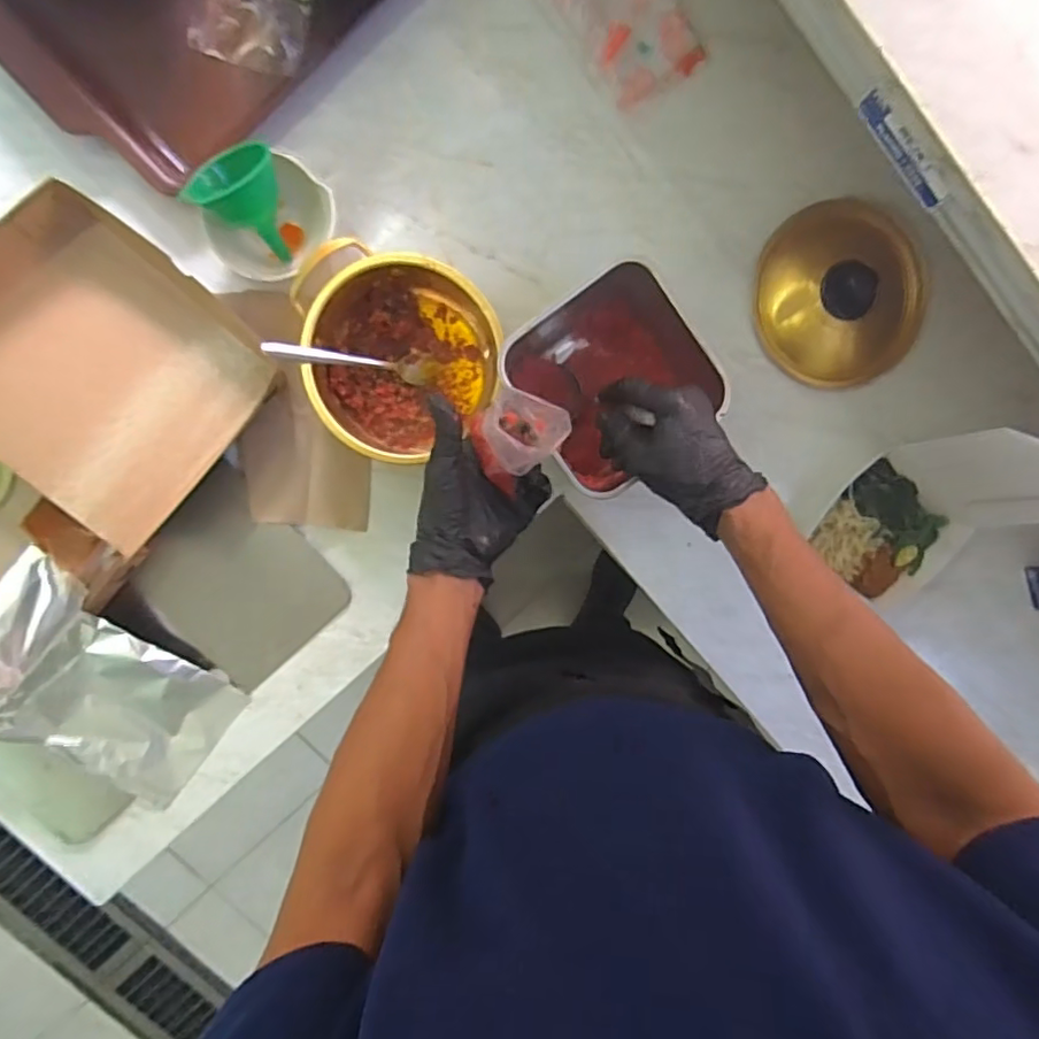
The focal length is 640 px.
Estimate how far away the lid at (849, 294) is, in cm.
64.4
